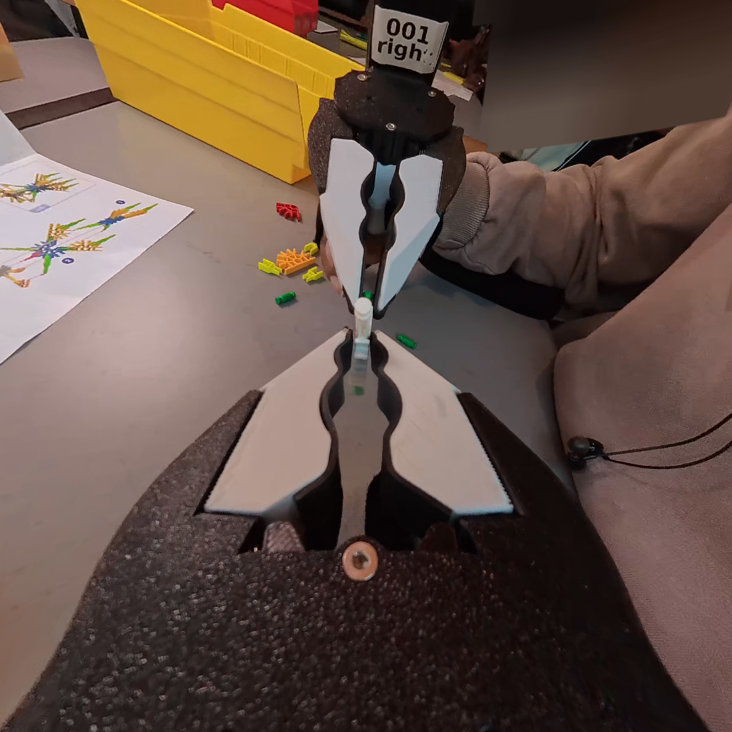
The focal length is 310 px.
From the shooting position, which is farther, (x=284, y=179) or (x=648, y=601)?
(x=284, y=179)

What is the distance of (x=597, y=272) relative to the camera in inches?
12.19

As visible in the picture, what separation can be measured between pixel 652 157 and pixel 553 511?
1.171 feet

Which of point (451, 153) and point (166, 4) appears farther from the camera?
point (166, 4)

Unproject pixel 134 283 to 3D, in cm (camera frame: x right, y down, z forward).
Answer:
(-17.2, -6.1, 22.7)

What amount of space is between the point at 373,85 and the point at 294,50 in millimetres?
414

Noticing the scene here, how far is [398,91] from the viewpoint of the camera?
0.608 feet

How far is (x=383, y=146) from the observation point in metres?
0.184

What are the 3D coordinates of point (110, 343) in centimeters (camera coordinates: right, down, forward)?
(-16.2, -1.4, 19.5)

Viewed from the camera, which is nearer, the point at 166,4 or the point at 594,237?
the point at 594,237

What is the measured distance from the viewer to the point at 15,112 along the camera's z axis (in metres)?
0.318

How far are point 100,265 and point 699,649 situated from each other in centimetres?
41.4

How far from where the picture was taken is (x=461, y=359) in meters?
0.273

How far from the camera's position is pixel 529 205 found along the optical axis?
0.290 meters

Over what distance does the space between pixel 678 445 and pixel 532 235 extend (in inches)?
8.53

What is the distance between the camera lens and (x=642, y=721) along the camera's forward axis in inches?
1.46

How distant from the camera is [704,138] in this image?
23.5 cm

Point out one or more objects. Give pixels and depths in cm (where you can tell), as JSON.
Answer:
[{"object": "thin white rod", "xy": [363, 318], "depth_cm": 11.9}, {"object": "green rod", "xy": [368, 295]}, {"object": "printed instruction sheet", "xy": [59, 253], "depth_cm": 22.5}, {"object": "grey table", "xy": [138, 356], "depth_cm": 19.5}, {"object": "orange connector", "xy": [295, 259], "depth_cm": 28.7}, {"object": "red connector", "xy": [288, 210], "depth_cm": 33.5}]
